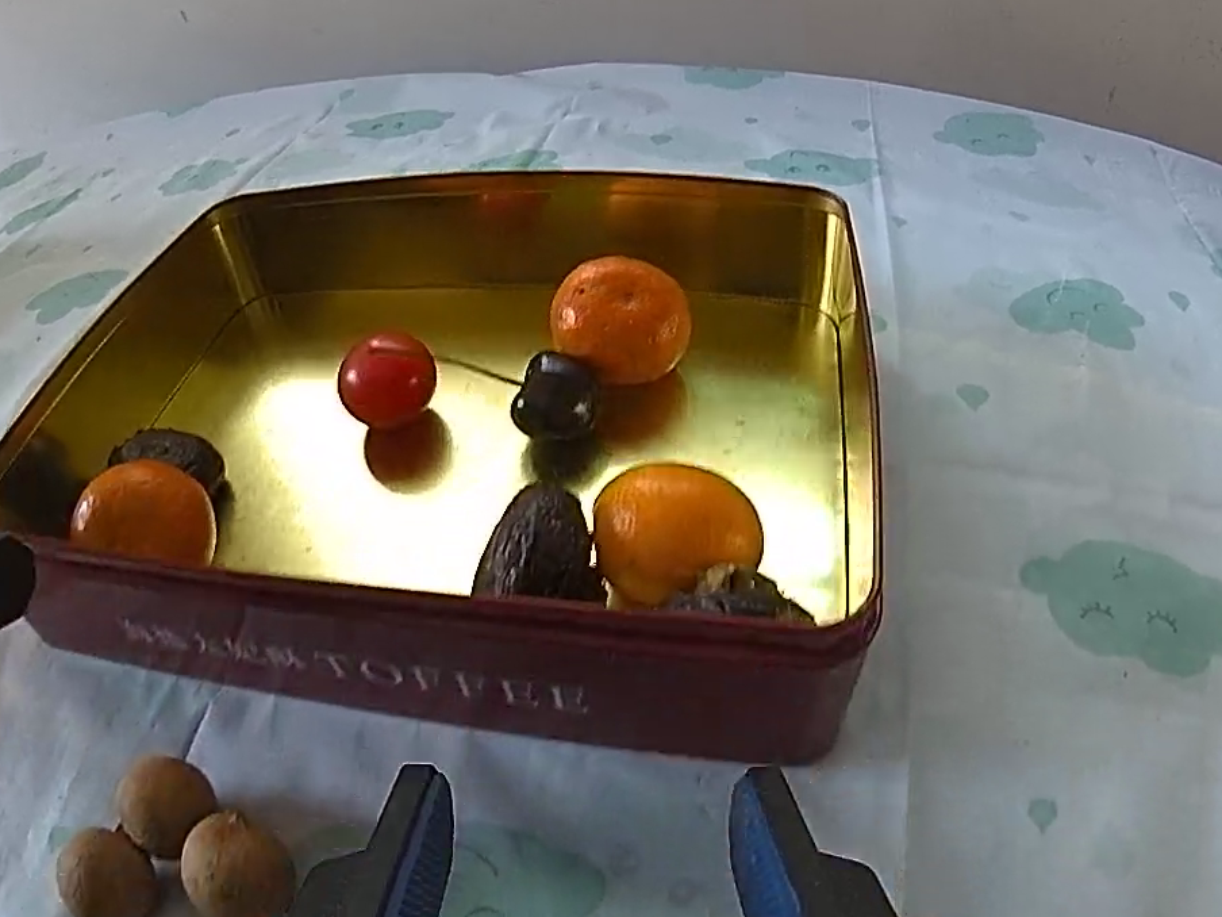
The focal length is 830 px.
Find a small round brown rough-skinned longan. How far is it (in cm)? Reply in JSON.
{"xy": [161, 795], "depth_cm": 16.1}
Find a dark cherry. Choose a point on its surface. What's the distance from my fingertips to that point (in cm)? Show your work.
Where the fingertips would meet: at (595, 806), depth ≈ 12.9 cm
Dark cherry: at (560, 392), depth ≈ 23.1 cm
Ahead = object depth - fingertip depth = 23.1 - 12.9 = 10.2 cm
Right of the fingertips ≈ -0.9 cm
Down from the fingertips ≈ -8.8 cm
Straight-line distance = √(ahead² + right² + down²) = √(10.2² + (-0.9)² + (-8.8)²) = 13.5 cm
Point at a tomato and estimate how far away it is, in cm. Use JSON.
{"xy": [387, 375], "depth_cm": 23.6}
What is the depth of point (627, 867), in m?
0.17
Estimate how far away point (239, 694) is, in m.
0.20
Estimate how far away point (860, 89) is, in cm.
41.3
